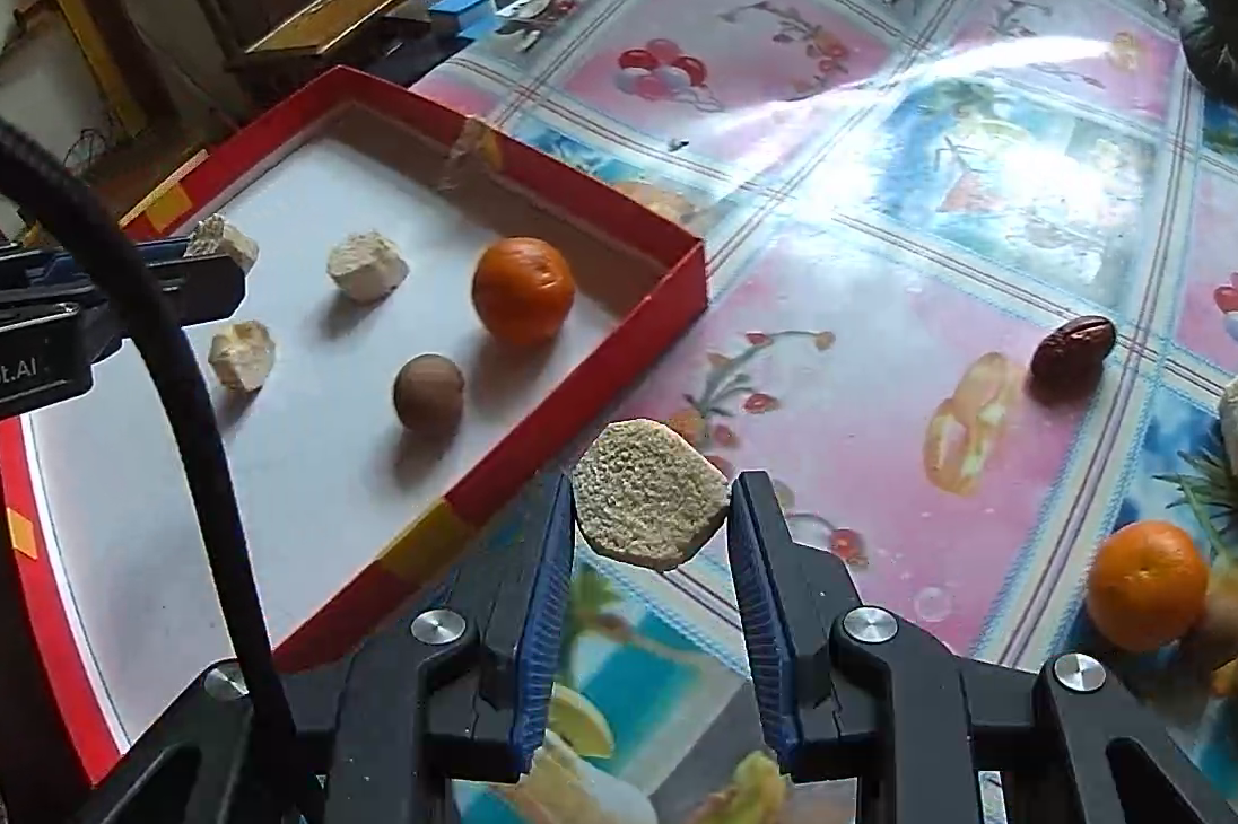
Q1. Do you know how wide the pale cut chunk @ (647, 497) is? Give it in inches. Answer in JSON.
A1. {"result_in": 1.0}

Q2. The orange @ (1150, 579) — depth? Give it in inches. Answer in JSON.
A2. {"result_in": 4.9}

